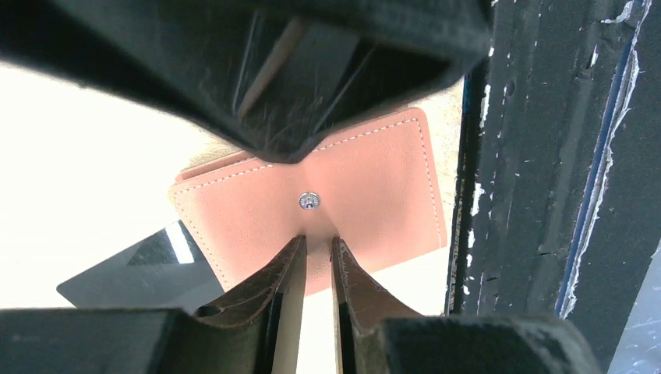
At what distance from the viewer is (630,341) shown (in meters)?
0.220

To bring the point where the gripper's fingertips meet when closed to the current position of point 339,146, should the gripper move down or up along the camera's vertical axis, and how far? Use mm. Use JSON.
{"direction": "up", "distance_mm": 41}

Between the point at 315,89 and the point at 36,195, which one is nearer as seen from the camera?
the point at 315,89

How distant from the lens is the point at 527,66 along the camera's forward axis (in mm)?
140

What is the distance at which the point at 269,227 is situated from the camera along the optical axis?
142mm

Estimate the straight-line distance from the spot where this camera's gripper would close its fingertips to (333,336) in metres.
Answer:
0.075

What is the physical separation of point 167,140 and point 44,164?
4.9 cm

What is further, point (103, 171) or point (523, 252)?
point (523, 252)

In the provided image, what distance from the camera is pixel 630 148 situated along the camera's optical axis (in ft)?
0.521

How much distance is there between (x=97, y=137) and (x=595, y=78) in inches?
8.26

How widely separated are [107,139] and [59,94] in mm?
22

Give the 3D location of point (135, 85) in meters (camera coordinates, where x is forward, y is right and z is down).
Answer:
(0.066, -0.040, -0.021)

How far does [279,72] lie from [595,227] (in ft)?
0.618

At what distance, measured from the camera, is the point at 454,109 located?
14.7cm

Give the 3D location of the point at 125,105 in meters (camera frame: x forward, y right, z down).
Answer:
(0.128, -0.081, -0.032)

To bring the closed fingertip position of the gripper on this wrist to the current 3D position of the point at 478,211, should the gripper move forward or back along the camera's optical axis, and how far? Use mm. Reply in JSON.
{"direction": "forward", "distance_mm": 19}

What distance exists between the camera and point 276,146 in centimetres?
9.6

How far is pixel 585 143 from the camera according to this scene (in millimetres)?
157

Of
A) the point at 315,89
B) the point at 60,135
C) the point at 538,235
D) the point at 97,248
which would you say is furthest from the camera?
the point at 538,235

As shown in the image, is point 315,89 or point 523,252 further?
point 523,252

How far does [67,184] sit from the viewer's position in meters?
0.137

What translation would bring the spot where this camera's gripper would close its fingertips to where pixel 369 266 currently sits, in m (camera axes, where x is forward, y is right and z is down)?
(0.007, 0.024, 0.011)

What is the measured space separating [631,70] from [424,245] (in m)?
0.117

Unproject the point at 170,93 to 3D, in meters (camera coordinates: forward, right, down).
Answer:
(0.071, -0.035, -0.021)

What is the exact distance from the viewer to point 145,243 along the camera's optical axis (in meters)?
0.152

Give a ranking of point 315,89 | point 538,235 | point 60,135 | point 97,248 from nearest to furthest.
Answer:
point 315,89
point 60,135
point 97,248
point 538,235

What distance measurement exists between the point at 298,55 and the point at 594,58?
0.463 feet
